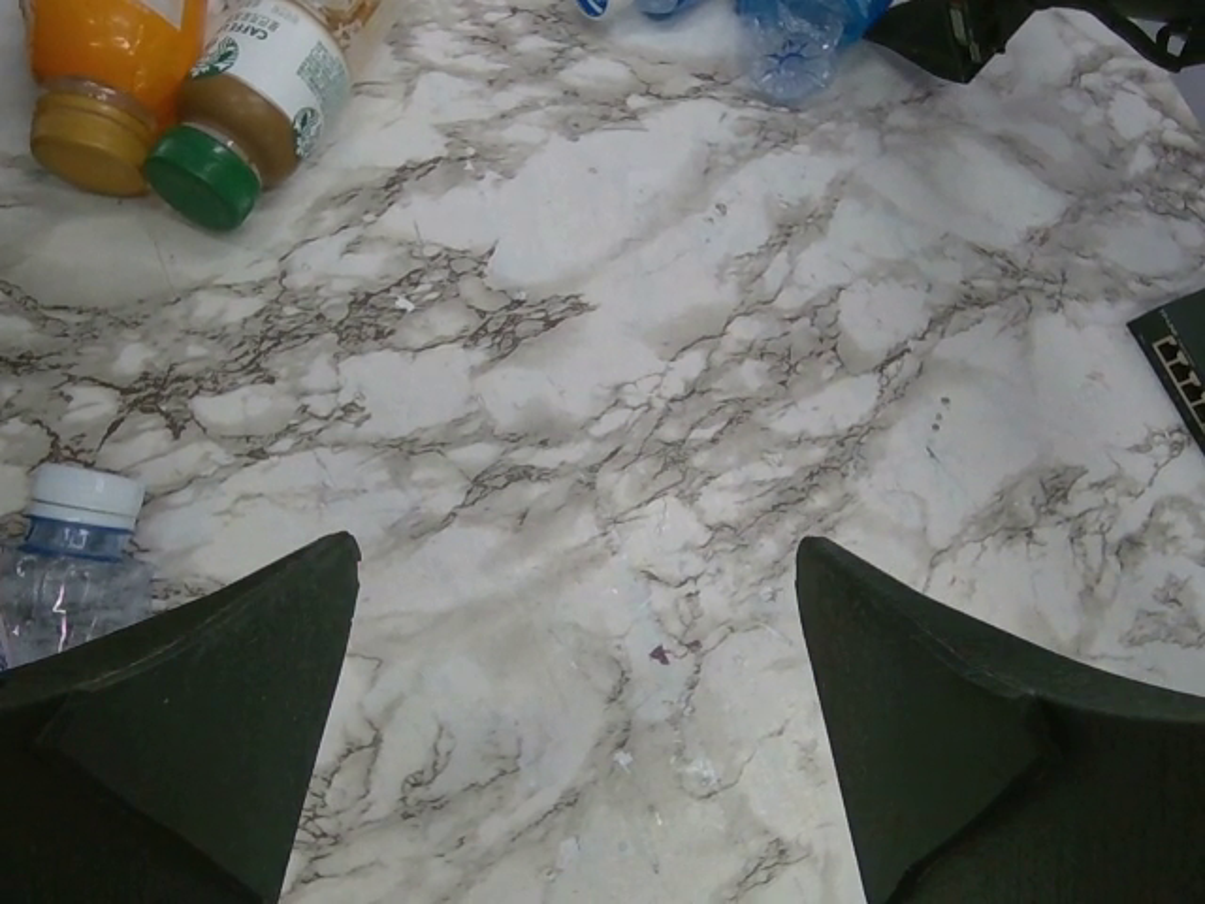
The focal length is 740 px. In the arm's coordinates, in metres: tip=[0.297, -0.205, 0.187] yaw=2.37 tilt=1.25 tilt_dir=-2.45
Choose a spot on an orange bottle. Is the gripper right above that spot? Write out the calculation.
Orange bottle: at (110, 61)
Spot straight below the gripper: (469, 647)
Offset right in the image ≈ -0.158 m
Offset up in the image ≈ 0.210 m
Image right, in the arm's axes = (cos(yaw), sin(yaw)) = (cos(2.37), sin(2.37)) = (-0.717, 0.697)
Image up, in the arm's axes = (-sin(yaw), cos(yaw)) = (-0.697, -0.717)
Move = offset right · image right + offset up · image up = -0.158 · (-0.717, 0.697) + 0.210 · (-0.697, -0.717) = (-0.033, -0.261) m
Goal = tip + move = (0.297, -0.205) + (-0.033, -0.261) = (0.264, -0.466) m
Distance to move = √((-0.033)² + (-0.261)²) = 0.263 m
Lined up (within 0.02 m)? 0.263 ≥ 0.02, so no
